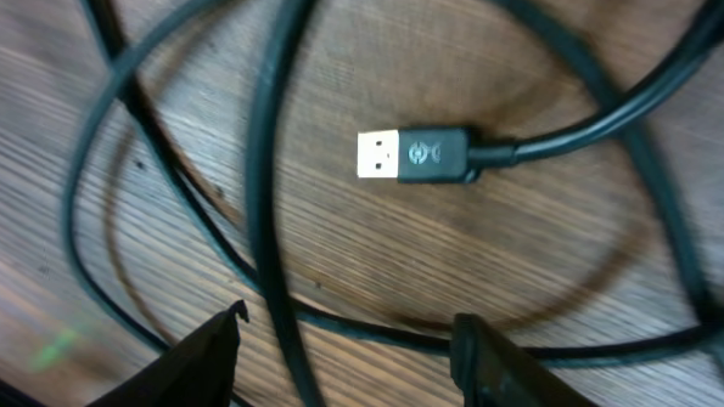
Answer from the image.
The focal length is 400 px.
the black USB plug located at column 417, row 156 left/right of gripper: Right
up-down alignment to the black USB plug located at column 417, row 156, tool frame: 0.04 m up
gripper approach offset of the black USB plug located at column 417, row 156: 0.02 m
